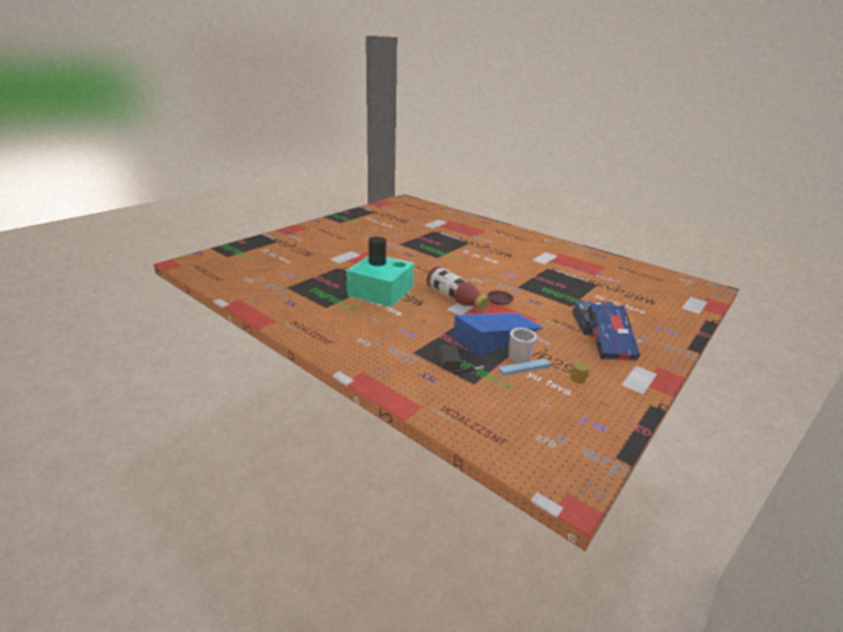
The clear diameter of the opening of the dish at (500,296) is 5.2 centimetres.
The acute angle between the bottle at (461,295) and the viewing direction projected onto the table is 40°.
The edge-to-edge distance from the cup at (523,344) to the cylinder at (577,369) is 7.4 centimetres.
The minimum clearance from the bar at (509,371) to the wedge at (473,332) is 5.4 centimetres.
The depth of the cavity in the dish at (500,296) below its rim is 0.9 centimetres.
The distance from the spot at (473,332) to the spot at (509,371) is 9.8 centimetres.
